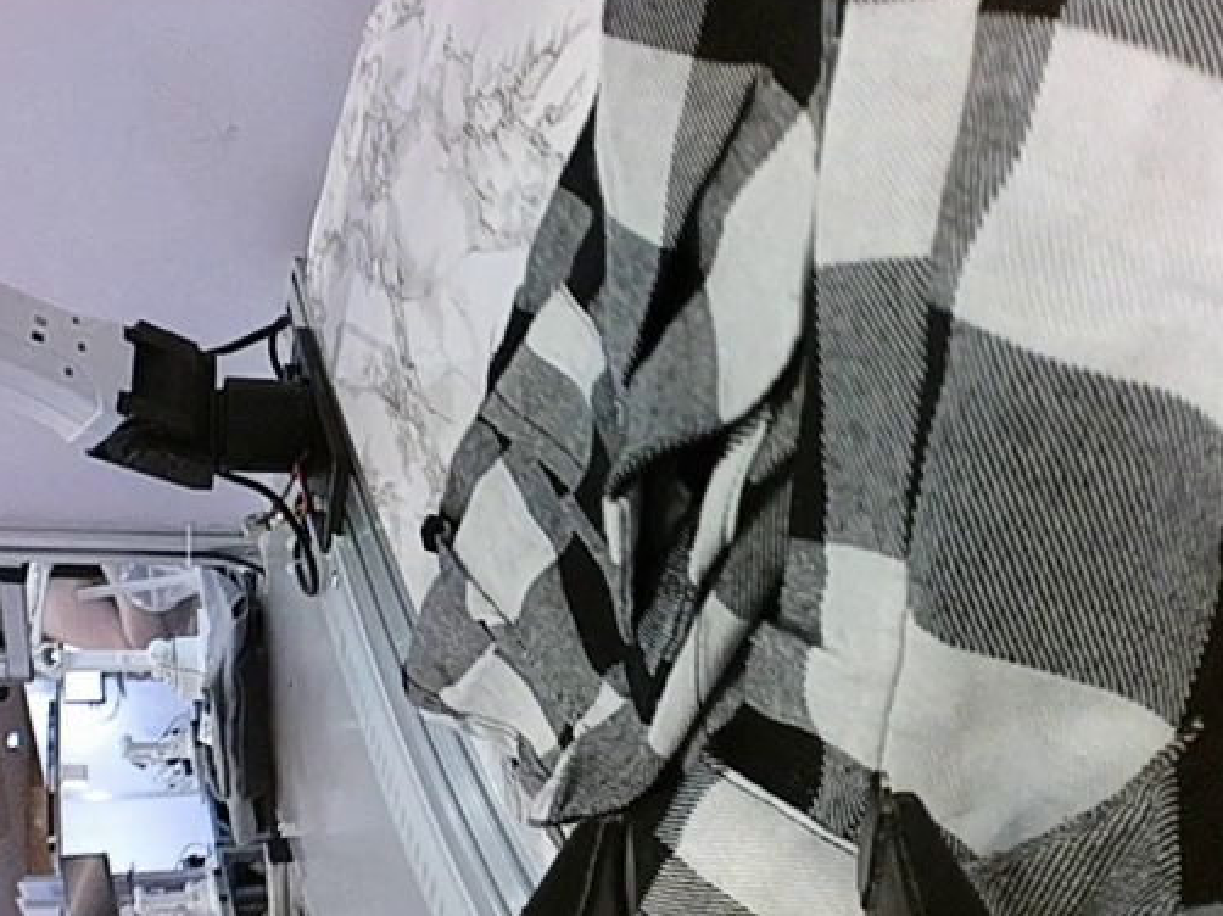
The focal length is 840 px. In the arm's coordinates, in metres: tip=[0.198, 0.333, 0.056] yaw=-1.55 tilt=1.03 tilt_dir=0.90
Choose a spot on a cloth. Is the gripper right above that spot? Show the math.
Cloth: pixel (997, 415)
Going straight down, the gripper lands at: (875, 803)
Error right in the image ≈ 0.026 m
Error up in the image ≈ 0.052 m
Image right, in the arm's axes = (cos(yaw), sin(yaw)) = (cos(-1.55), sin(-1.55)) = (0.021, -1.000)
Image up, in the arm's axes = (-sin(yaw), cos(yaw)) = (1.000, 0.021)
Move = error right · image right + error up · image up = 0.026 · (0.021, -1.000) + 0.052 · (1.000, 0.021) = (0.053, -0.025) m
New position = tip + move = (0.198, 0.333) + (0.053, -0.025) = (0.251, 0.308) m
Distance to move = √(0.053² + (-0.025)²) = 0.059 m
Lined up (within 0.02 m)? 0.059 ≥ 0.02, so no
